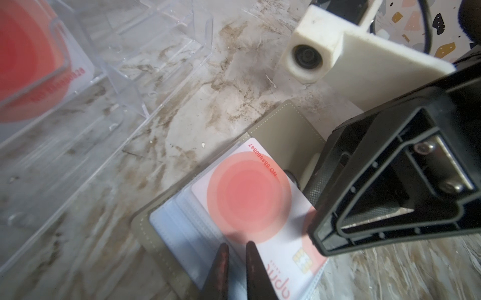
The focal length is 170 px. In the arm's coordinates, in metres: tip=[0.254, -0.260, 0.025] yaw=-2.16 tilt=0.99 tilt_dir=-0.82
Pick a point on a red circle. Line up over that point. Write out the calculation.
Red circle: at (250, 197)
Going straight down, the gripper lands at: (237, 251)
Error right in the picture ≈ 0.006 m
Error up in the picture ≈ 0.028 m
Picture right, in the arm's axes = (cos(yaw), sin(yaw)) = (cos(-2.16), sin(-2.16)) = (-0.556, -0.831)
Picture up, in the arm's axes = (-sin(yaw), cos(yaw)) = (0.831, -0.556)
Move = error right × picture right + error up × picture up = 0.006 × (-0.556, -0.831) + 0.028 × (0.831, -0.556) = (0.020, -0.021) m
Goal = tip + move = (0.254, -0.260) + (0.020, -0.021) = (0.274, -0.281) m
Length of the move = √(0.020² + (-0.021)²) = 0.029 m
Already lined up (within 0.02 m)? 0.029 ≥ 0.02, so no
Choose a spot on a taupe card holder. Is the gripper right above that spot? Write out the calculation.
Taupe card holder: at (283, 124)
Going straight down, the gripper lands at: (237, 251)
Error right in the picture ≈ 0.053 m
Error up in the picture ≈ 0.104 m
Picture right, in the arm's axes = (cos(yaw), sin(yaw)) = (cos(-2.16), sin(-2.16)) = (-0.556, -0.831)
Picture up, in the arm's axes = (-sin(yaw), cos(yaw)) = (0.831, -0.556)
Move = error right × picture right + error up × picture up = 0.053 × (-0.556, -0.831) + 0.104 × (0.831, -0.556) = (0.057, -0.102) m
Goal = tip + move = (0.254, -0.260) + (0.057, -0.102) = (0.311, -0.362) m
Length of the move = √(0.057² + (-0.102)²) = 0.117 m
Lined up (within 0.02 m)? 0.117 ≥ 0.02, so no
